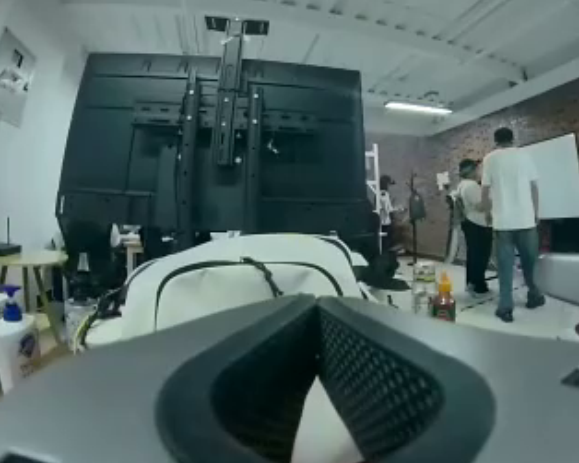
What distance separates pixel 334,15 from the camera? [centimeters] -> 224.3 centimeters
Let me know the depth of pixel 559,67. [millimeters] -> 2378 millimeters
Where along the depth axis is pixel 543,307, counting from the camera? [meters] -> 2.247 meters
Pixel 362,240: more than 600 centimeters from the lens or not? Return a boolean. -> false
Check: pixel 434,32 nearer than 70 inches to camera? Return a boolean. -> false
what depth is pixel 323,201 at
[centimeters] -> 106.2 centimeters
